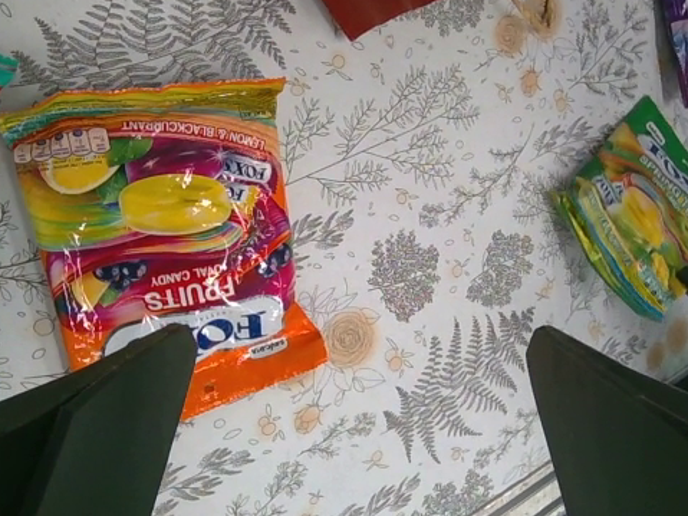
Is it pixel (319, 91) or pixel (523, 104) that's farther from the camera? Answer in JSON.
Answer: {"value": "pixel (523, 104)"}
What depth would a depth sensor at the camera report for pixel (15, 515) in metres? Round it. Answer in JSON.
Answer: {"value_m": 0.08}
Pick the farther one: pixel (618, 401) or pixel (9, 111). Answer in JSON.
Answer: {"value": "pixel (9, 111)"}
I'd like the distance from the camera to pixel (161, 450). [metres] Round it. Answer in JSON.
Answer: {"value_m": 0.13}
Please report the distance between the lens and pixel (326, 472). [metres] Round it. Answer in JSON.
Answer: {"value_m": 0.37}
